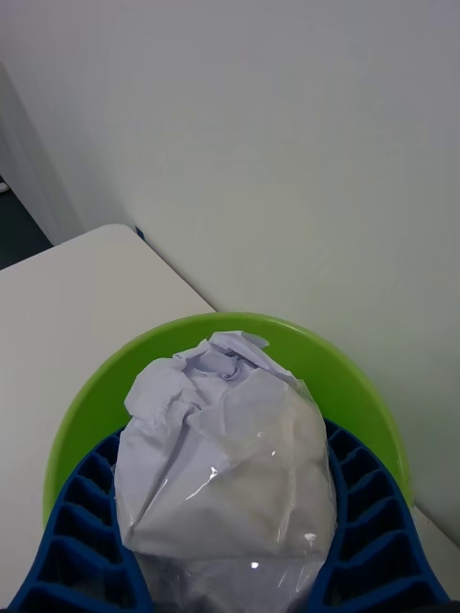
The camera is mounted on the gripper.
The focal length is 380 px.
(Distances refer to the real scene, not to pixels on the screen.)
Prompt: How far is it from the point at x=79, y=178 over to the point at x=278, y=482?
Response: around 0.866 meters

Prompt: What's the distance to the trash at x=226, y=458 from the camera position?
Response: around 0.083 meters

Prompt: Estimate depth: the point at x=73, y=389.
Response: around 0.447 meters

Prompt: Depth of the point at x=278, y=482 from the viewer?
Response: around 0.085 meters

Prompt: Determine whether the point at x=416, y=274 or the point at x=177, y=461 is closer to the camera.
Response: the point at x=177, y=461

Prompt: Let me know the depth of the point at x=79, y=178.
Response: around 0.816 meters

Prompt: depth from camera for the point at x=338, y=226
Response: around 0.286 meters

